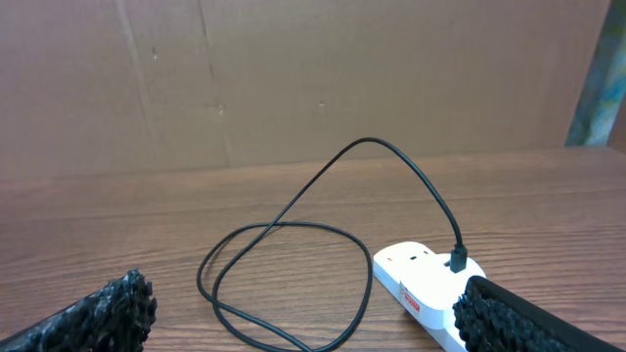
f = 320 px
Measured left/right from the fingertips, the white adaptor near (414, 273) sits 0.09 m to the right.
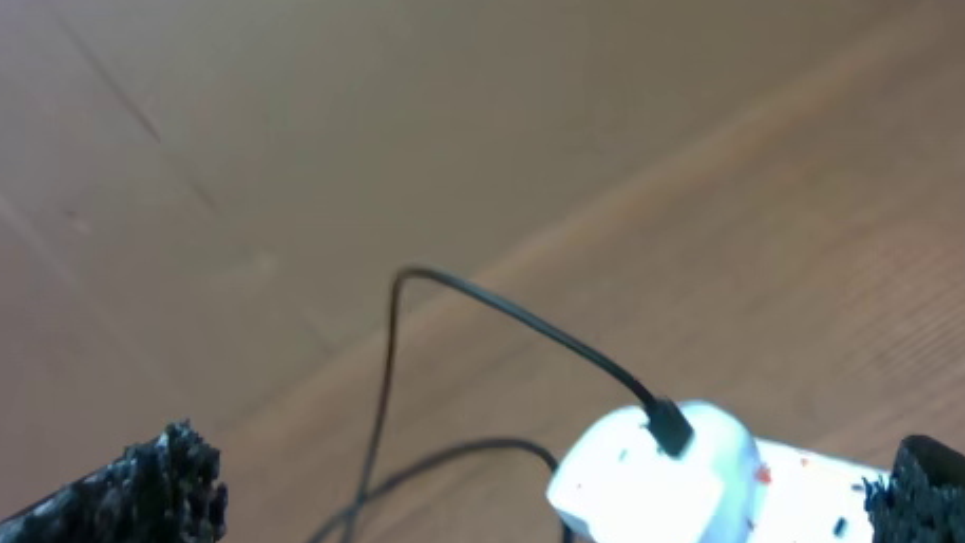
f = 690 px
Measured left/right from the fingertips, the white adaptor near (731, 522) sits 0.06 m to the right.
